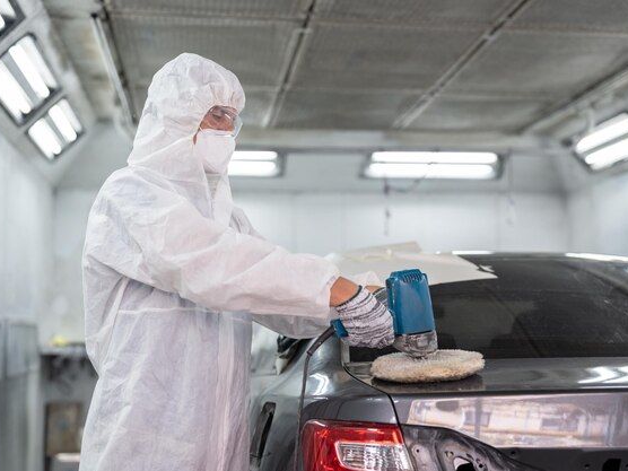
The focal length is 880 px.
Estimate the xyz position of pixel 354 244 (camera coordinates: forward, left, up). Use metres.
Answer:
(7.62, -0.35, -0.08)

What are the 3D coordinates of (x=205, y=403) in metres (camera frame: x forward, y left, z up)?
(2.13, 0.26, -0.41)

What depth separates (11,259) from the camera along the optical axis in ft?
18.7

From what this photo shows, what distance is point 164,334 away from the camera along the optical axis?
6.97ft

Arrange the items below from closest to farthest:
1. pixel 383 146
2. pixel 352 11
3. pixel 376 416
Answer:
1. pixel 376 416
2. pixel 352 11
3. pixel 383 146

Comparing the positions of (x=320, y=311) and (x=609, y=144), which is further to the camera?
(x=609, y=144)

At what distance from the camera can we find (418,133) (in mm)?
7349

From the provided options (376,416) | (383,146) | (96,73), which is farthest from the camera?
(383,146)

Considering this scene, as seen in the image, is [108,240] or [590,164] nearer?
[108,240]

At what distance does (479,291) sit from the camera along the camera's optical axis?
2.50 m

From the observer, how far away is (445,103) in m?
6.42

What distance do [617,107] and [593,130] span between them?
0.36 metres

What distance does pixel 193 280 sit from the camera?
1.96 m

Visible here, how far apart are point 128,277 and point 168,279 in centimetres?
18

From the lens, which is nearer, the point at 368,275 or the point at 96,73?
the point at 368,275

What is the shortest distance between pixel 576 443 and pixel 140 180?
3.80 ft

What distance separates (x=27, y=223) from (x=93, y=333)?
4298 millimetres

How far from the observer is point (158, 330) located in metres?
2.12

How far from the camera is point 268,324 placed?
2426mm

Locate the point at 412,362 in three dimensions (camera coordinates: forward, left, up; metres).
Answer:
(1.90, -0.21, -0.27)

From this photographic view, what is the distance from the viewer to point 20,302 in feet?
19.8

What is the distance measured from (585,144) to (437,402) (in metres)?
5.81

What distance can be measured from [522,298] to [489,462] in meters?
0.89
